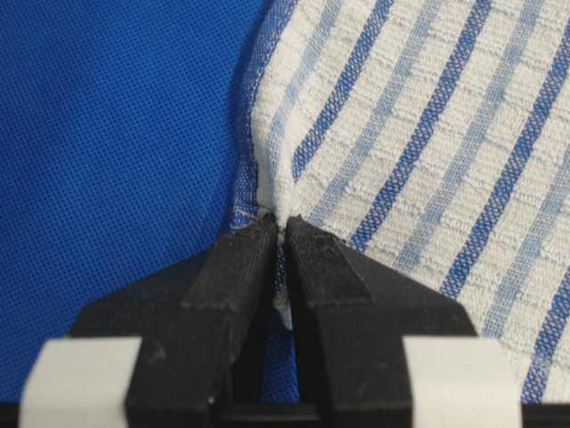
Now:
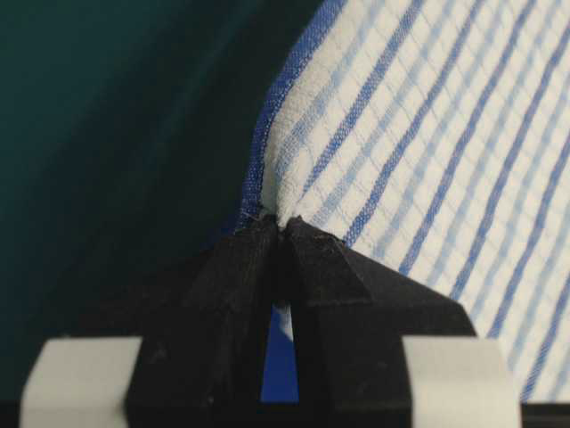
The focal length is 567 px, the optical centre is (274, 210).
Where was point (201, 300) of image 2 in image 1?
on the gripper
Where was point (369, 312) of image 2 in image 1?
on the gripper
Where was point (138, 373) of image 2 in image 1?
on the gripper
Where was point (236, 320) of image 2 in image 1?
on the gripper
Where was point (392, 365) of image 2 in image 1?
on the gripper
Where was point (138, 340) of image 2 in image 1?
on the gripper
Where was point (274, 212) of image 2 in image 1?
moved
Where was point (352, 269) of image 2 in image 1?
on the gripper
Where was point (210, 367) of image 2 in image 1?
on the gripper
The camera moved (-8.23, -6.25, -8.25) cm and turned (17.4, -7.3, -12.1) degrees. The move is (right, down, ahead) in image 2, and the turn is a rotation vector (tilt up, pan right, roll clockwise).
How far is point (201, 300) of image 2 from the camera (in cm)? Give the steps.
In image 1: it moves with the camera, so can't triangulate
Estimated depth ≈ 9.6 cm
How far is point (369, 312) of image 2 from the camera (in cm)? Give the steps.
In image 1: it moves with the camera, so can't triangulate
Estimated depth ≈ 9.2 cm
